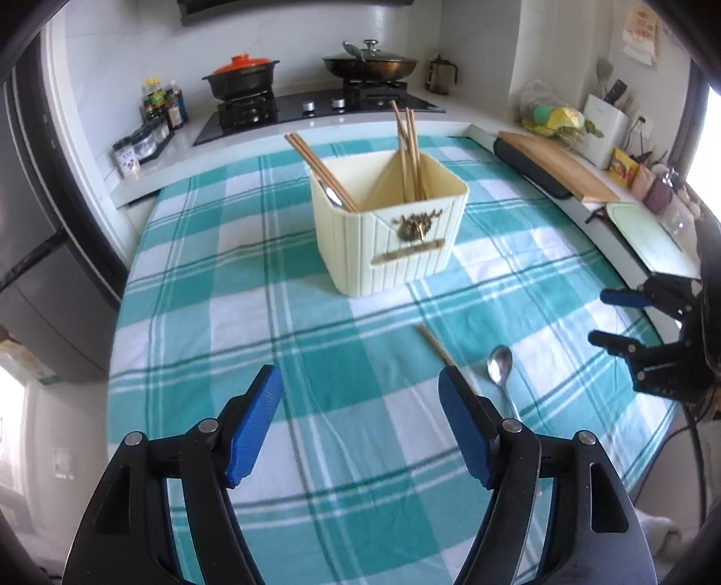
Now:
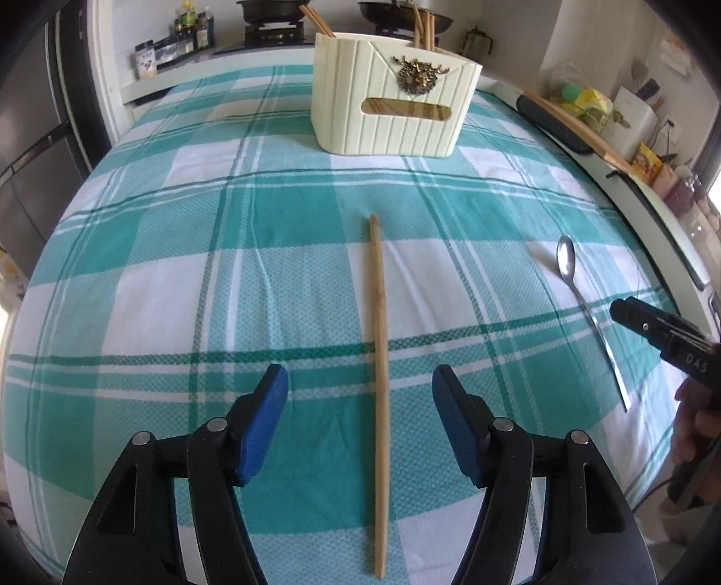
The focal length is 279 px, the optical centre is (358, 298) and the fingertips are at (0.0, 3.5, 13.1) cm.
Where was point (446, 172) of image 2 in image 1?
[445, 291]
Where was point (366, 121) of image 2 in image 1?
[375, 271]
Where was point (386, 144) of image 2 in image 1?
[393, 280]
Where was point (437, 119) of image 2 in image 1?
[434, 248]
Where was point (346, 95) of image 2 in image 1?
[356, 258]
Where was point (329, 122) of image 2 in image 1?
[343, 274]
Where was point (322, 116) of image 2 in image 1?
[336, 267]
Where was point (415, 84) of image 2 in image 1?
[413, 233]
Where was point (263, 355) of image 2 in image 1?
[351, 485]
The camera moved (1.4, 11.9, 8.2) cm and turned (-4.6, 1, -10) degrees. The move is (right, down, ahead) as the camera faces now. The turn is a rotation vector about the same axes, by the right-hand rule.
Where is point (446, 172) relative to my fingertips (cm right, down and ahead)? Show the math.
Match in image 1: (445, 291)
Lens distortion: too large to triangulate
Depth ≈ 27.0 cm
Right of the camera ≈ 9.6 cm
Down from the camera ≈ -13.7 cm
Offset = (right, down, depth) - fingertips = (9.6, -13.7, 27.0) - (0.0, 3.5, 13.1) = (9.6, -17.2, 13.9) cm
Would closing now pinch that exact spot? no
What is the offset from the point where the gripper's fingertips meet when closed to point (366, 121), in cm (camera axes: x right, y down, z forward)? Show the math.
Match in image 1: (375, 271)
Lens distortion: too large to triangulate
Depth ≈ 22.9 cm
Right of the camera ≈ 0.8 cm
Down from the camera ≈ -17.0 cm
Offset = (right, down, depth) - fingertips = (0.8, -17.0, 22.9) - (0.0, 3.5, 13.1) = (0.8, -20.5, 9.8) cm
Would closing now pinch that exact spot? no
